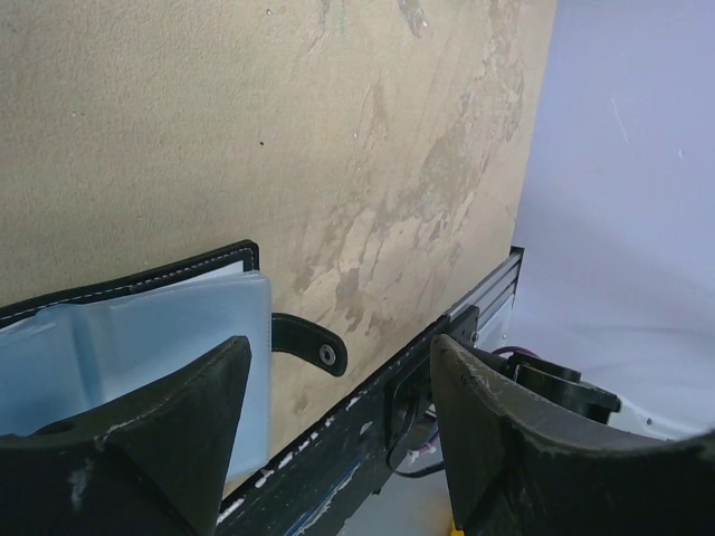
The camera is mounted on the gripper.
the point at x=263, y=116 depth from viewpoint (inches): 7
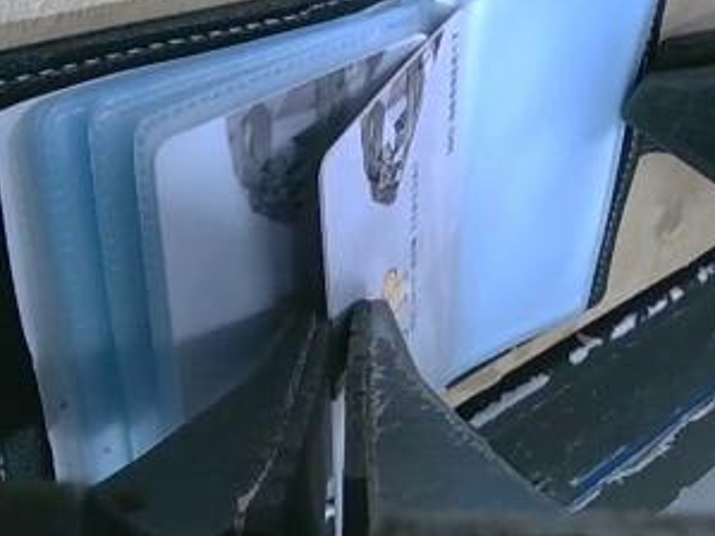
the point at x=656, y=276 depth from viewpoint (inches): 11
